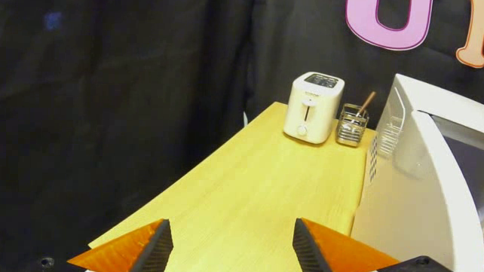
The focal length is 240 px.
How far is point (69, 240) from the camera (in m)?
0.38
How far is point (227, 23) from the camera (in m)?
0.71
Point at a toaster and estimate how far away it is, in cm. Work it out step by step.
Location: (312, 106)
Endpoints: (288, 101), (336, 113)
Span in the image = √((336 - 288)² + (113 - 101)²) = 49 px
True span ≈ 12.5 cm
Distance from the camera = focal length × true span / span in the image = 240 × 12.5 / 49 = 61.2 cm
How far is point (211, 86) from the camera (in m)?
0.77
